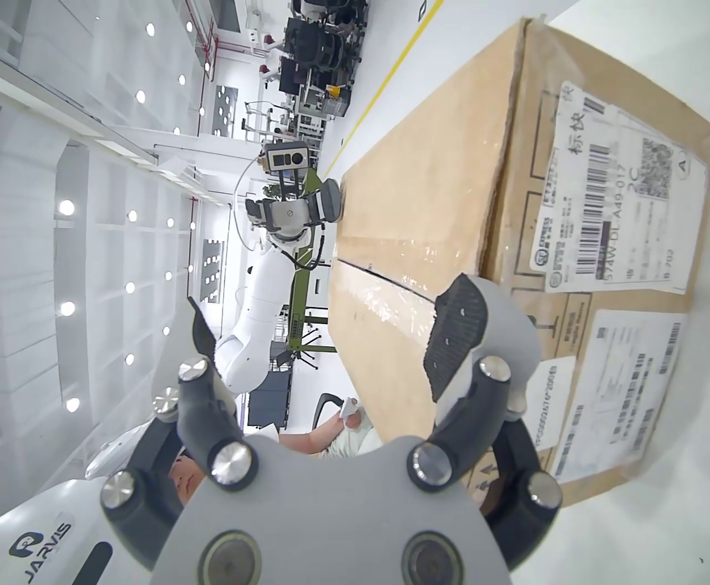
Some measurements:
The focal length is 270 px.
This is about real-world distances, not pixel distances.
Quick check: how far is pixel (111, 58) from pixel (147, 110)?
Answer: 1.03 m
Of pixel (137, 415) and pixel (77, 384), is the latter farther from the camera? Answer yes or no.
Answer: No
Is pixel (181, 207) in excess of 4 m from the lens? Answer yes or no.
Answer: Yes
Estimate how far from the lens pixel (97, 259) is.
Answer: 4.20 m
